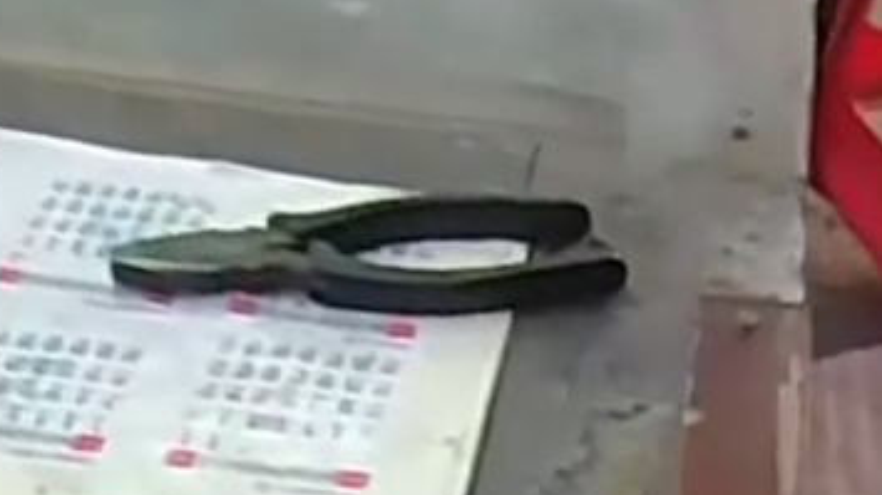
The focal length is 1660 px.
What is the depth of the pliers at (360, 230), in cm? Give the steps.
Edges: (108, 255), (618, 255)
Actual size across the line of sight ≈ 16.8 cm
Size in pixels = 618 - 108 = 510 px
Depth = focal length × actual size / size in pixels = 1660 × 16.8 / 510 = 54.7 cm
